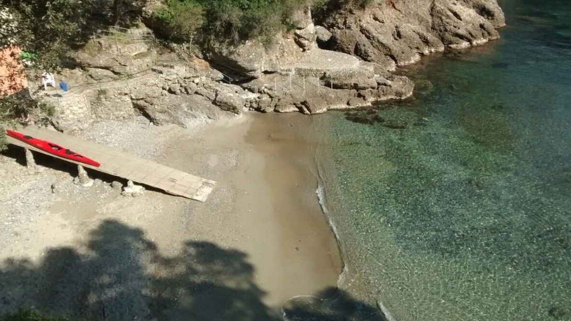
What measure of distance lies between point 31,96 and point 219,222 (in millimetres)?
10787

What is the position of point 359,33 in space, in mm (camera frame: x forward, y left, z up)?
(33218, -5916, 10152)

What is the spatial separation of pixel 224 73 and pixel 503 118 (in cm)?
1757

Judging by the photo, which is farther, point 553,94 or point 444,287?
point 553,94

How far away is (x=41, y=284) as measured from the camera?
1379cm

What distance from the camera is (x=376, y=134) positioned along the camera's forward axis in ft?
76.8

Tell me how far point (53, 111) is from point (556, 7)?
5148cm

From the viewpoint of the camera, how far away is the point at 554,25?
40.4 m

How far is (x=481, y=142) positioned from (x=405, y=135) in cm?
410

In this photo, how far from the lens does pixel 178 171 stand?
19.2 m

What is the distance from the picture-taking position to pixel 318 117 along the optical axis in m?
25.4

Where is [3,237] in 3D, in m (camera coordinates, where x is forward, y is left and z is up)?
(15.16, 10.15, -2.76)

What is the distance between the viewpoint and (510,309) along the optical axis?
1363 centimetres

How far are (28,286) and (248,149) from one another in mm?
11509

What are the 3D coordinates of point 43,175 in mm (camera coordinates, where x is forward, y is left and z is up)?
(18775, 10782, -652)

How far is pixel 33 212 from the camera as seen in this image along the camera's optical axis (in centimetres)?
1656

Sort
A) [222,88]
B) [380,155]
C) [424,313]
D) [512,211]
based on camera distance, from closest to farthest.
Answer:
[424,313] → [512,211] → [380,155] → [222,88]

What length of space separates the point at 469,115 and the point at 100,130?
2147 cm

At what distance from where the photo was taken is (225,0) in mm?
25562

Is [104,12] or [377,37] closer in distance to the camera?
[104,12]

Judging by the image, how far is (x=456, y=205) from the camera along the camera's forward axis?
18180 millimetres

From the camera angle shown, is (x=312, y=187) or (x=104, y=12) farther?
(x=104, y=12)

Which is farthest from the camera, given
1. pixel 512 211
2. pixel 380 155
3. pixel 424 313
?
pixel 380 155
